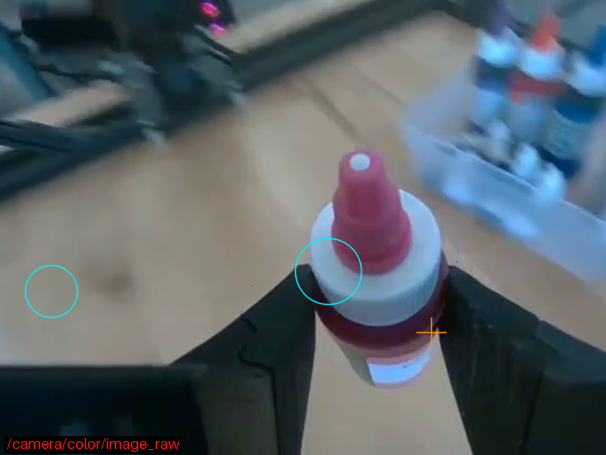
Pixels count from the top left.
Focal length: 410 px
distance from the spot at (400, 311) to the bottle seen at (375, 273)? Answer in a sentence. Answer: It comes to 11mm.
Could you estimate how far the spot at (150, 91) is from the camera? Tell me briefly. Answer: 472mm.
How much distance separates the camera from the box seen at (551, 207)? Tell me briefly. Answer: 254mm or so.
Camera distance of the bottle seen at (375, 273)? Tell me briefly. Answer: Close to 80mm.
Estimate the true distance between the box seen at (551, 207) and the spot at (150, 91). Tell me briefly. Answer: 424mm
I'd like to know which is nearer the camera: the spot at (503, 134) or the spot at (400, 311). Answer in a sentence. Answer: The closer one is the spot at (400, 311).
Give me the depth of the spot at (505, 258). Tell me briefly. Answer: Depth: 292mm.
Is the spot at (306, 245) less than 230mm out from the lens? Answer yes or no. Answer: no
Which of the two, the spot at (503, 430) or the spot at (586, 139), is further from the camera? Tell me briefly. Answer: Looks like the spot at (586, 139).
